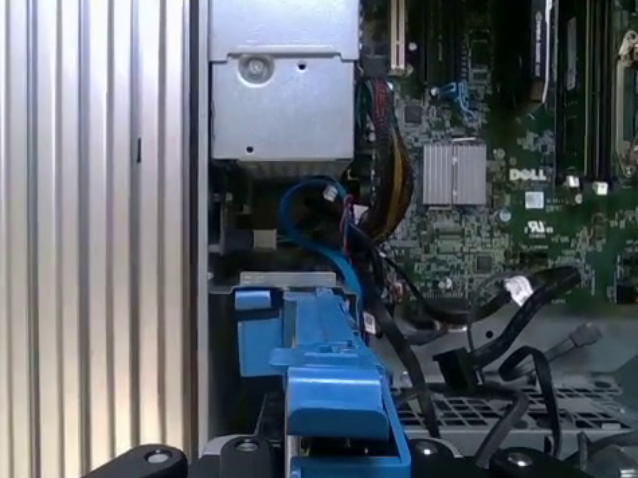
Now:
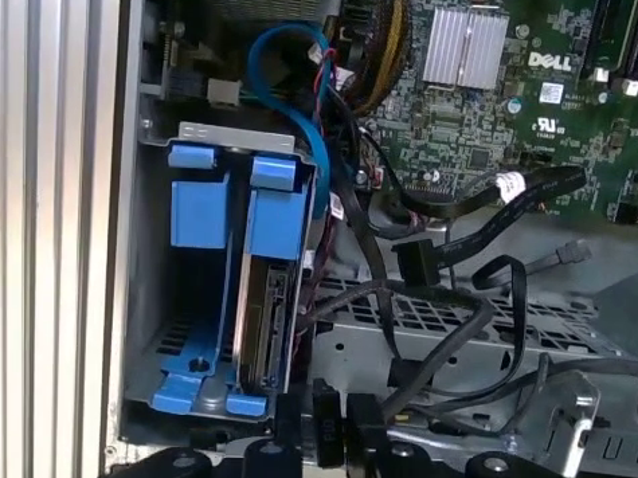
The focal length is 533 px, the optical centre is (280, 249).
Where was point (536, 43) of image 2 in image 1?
[512, 162]
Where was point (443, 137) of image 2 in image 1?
[449, 249]
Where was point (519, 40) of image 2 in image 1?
[498, 161]
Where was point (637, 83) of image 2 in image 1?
[604, 184]
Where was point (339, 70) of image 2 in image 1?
[354, 207]
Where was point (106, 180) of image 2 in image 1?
[153, 322]
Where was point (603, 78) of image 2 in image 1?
[575, 183]
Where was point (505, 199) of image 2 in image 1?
[516, 300]
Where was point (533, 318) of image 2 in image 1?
[564, 402]
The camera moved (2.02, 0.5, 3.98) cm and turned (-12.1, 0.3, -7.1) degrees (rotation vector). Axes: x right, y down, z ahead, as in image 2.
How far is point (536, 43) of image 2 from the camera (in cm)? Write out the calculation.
Match in image 1: (512, 162)
Lens distortion: small
With the camera's turn undone = (512, 162) rotated by (12.1, -0.3, 7.1) degrees = (538, 73)
Parallax in y = 73 - 43 = 30 px
Pixels from centre = 73 - 249 = -176 px
Depth = (focal length · move down - pixels from centre · move ahead) / parallax = (533 · 0.5 - (-176) · 3.98) / 30 = (266.5 - (-700.48)) / 30 = 966.98 / 30 = 32.2 cm
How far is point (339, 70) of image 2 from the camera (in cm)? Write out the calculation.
Match in image 1: (354, 207)
Lens distortion: small
With the camera's turn undone = (354, 207) rotated by (12.1, -0.3, 7.1) degrees = (366, 100)
Parallax in y = 100 - 70 = 30 px
Pixels from centre = 100 - 249 = -149 px
Depth = (focal length · move down - pixels from centre · move ahead) / parallax = (533 · 0.5 - (-149) · 3.98) / 30 = (266.5 - (-593.02)) / 30 = 859.52 / 30 = 28.7 cm
